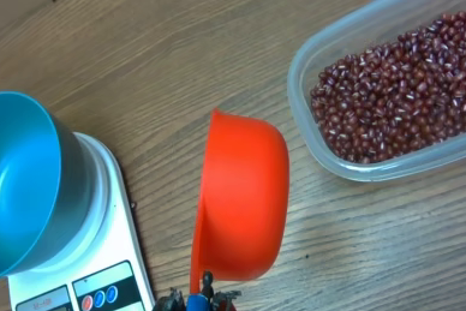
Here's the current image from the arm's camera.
Would the orange scoop at pixel (246,181) take up more room on the table than the blue bowl at pixel (9,185)? No.
Is a small cleared corner of the counter enough for the blue bowl at pixel (9,185) if it's enough for the orange scoop at pixel (246,181)? No.
To get the scale at pixel (81,297) more centred, should the arm rotate the camera a bit right? No.
